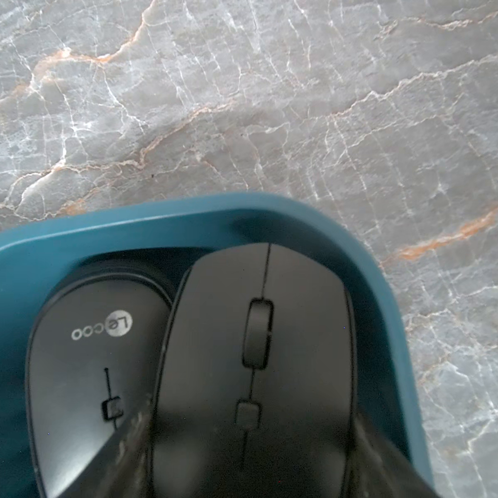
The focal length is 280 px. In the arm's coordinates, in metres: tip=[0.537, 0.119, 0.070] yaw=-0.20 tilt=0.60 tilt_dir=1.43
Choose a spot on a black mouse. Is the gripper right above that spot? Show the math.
Black mouse: pixel (255, 327)
Going straight down, the gripper lands at: (252, 408)
Error right in the picture: about 0.001 m
Error up in the picture: about 0.028 m
Picture right, in the arm's axes = (cos(yaw), sin(yaw)) = (cos(-0.20), sin(-0.20)) = (0.980, -0.199)
Picture up, in the arm's axes = (-sin(yaw), cos(yaw)) = (0.199, 0.980)
Move = error right * picture right + error up * picture up = 0.001 * (0.980, -0.199) + 0.028 * (0.199, 0.980) = (0.007, 0.027) m
Target = tip + move = (0.537, 0.119) + (0.007, 0.027) = (0.544, 0.146) m
Length of the move = sqrt(0.007^2 + 0.027^2) = 0.028 m
Lined up (within 0.02 m)? 0.028 >= 0.02, so no
